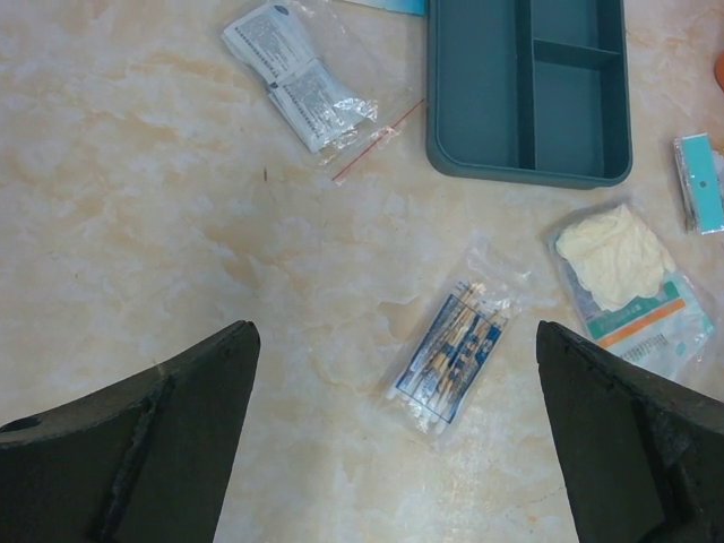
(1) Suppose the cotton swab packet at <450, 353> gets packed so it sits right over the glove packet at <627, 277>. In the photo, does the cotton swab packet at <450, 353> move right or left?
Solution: right
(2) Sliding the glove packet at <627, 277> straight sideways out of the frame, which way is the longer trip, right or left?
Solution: left
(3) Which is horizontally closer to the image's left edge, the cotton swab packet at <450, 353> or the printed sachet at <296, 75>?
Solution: the printed sachet
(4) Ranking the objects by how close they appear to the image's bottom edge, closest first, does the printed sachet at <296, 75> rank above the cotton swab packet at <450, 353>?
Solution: no
